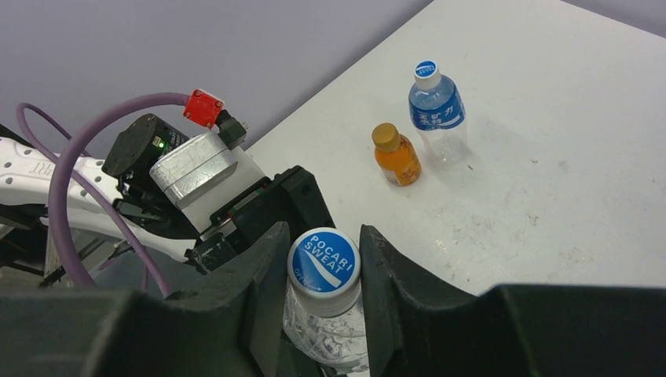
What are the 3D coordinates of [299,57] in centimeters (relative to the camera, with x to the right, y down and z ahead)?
(-6.8, -28.5, 74.6)

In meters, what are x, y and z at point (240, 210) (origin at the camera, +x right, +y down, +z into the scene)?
(-0.060, 0.015, 0.227)

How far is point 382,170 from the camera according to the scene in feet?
1.903

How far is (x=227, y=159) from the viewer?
0.639 feet

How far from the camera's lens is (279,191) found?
23.9cm

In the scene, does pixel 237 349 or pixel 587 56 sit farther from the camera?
pixel 587 56

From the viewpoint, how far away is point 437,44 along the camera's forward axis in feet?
2.369

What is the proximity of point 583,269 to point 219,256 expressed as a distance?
1.495 feet

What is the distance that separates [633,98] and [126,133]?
0.665m

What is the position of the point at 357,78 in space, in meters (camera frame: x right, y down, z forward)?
(0.062, -0.247, 0.772)

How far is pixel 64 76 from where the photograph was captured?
56.3cm

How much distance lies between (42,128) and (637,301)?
0.780 m

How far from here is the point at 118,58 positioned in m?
0.584

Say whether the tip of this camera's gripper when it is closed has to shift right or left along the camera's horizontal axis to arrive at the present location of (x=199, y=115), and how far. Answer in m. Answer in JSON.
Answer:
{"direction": "left", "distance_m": 0.075}

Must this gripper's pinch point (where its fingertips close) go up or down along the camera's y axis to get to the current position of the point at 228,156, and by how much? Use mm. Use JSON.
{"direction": "up", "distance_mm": 36}

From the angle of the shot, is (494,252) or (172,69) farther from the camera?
(172,69)

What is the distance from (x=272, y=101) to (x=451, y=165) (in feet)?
1.403

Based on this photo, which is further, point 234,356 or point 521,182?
point 521,182

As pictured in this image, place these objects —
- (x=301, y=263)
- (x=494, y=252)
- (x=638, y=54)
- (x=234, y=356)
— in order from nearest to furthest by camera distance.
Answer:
(x=234, y=356) < (x=301, y=263) < (x=494, y=252) < (x=638, y=54)

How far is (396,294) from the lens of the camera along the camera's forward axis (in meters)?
0.076

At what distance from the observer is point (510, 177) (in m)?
0.527

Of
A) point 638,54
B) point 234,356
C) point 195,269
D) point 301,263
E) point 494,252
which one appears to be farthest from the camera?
point 195,269

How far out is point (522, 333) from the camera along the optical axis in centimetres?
3.2

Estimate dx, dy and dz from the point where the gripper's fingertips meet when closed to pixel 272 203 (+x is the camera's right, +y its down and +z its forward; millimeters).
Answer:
(-38, -8, 90)

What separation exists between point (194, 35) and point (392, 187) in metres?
0.451

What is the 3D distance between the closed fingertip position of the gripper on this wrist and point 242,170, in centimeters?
9.9

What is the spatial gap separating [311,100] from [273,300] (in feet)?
2.425
